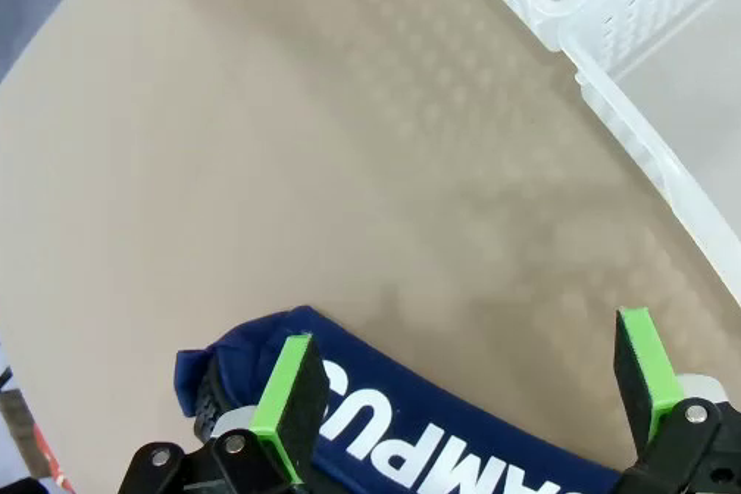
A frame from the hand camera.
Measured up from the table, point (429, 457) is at 2.4 cm.
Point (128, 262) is 0.0 cm above the table.
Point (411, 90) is 0.0 cm above the table.
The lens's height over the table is 24.8 cm.
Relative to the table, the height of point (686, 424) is 14.9 cm.
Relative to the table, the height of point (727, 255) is 7.1 cm.
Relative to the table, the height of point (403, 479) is 2.7 cm.
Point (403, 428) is 2.0 cm above the table.
